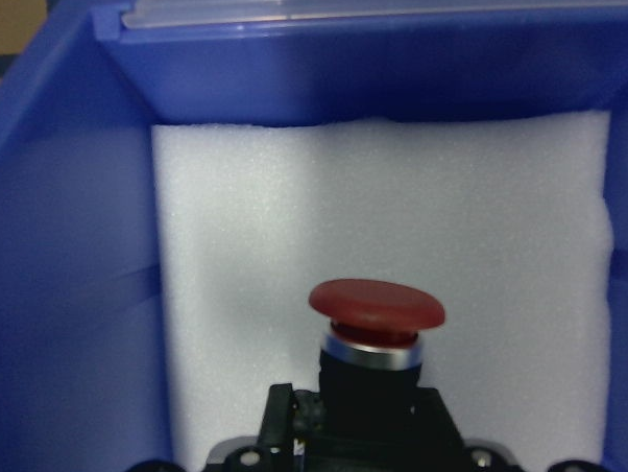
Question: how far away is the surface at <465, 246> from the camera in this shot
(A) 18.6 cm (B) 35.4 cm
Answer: (A)

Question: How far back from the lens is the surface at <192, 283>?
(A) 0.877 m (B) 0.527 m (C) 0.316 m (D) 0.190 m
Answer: (D)

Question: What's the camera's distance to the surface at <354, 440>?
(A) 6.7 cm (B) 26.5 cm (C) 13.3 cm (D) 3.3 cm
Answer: (C)

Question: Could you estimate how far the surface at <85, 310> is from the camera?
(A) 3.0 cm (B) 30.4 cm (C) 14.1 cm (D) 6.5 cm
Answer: (C)

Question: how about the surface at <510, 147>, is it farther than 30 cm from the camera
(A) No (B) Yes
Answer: (A)

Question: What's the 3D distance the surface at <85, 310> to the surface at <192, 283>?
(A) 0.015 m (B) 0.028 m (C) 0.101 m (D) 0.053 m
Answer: (D)

